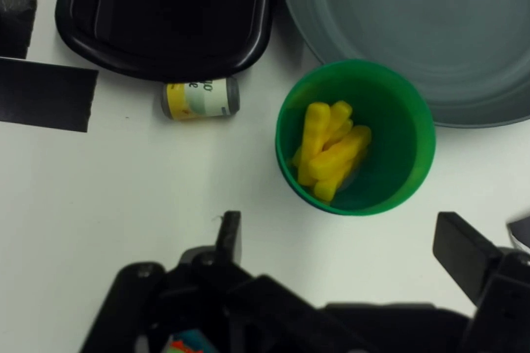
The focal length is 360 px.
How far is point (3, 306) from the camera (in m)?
0.262
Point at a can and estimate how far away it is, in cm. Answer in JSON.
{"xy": [201, 100], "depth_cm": 25.0}
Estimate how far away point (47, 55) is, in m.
0.278
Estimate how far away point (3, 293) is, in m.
0.263
